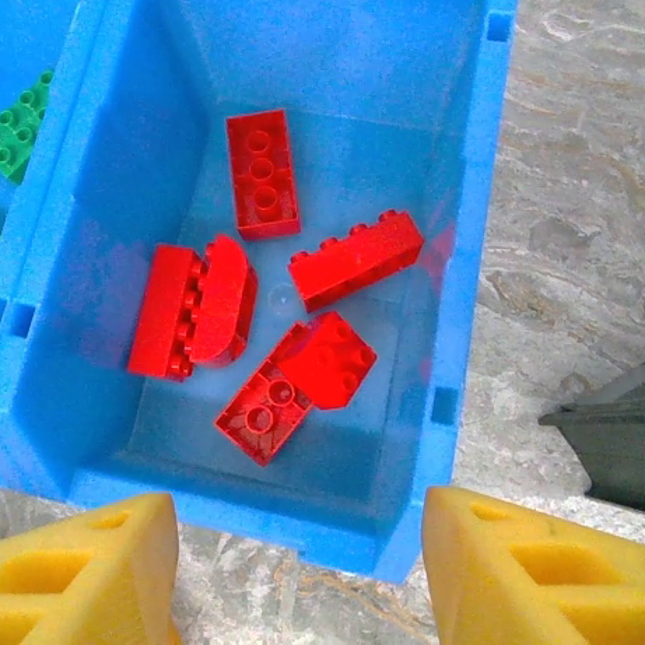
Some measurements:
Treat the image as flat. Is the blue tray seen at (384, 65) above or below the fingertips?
above

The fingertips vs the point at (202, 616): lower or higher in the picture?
higher

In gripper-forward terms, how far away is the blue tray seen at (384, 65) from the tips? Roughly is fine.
21cm

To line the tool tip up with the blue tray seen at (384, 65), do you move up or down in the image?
up

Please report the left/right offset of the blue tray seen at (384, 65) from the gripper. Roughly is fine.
right by 4cm

